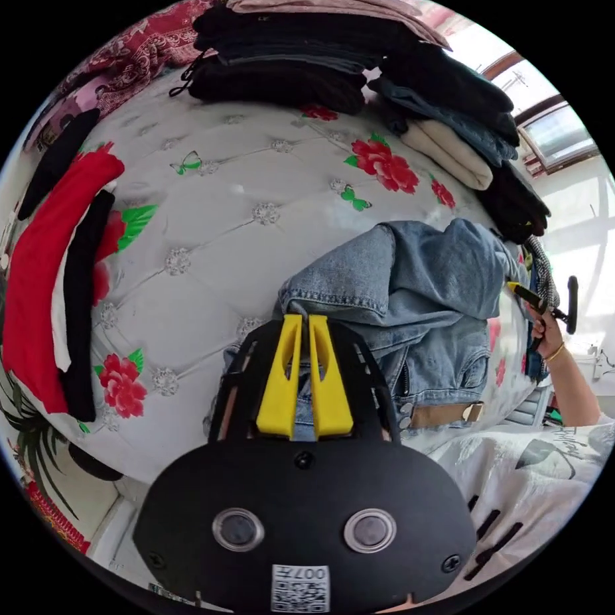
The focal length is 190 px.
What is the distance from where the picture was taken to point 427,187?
0.29 metres

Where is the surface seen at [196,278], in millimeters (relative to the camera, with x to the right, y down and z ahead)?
(-117, -31, 175)

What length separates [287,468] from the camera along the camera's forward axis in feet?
0.14

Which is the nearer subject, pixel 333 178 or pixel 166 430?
pixel 166 430

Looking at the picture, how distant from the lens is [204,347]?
17.0cm

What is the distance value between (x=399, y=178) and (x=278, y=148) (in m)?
0.21

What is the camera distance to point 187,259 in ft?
0.57

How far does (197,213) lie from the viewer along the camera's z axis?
181 mm

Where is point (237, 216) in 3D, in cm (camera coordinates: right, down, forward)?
(-8.0, -10.5, 19.2)

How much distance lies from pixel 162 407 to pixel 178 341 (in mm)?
79

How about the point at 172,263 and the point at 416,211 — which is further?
the point at 416,211

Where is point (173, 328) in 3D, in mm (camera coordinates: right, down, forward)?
(-139, 21, 164)

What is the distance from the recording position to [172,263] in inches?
6.67

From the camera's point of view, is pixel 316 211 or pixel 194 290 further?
pixel 316 211

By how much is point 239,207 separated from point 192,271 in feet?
0.30

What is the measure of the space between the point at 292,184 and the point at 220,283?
0.16 m

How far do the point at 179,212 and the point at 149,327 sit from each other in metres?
0.14

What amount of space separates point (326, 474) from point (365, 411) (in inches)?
1.17

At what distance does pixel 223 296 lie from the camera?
7.12 inches

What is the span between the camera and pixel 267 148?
212mm

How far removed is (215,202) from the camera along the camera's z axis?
0.613 feet
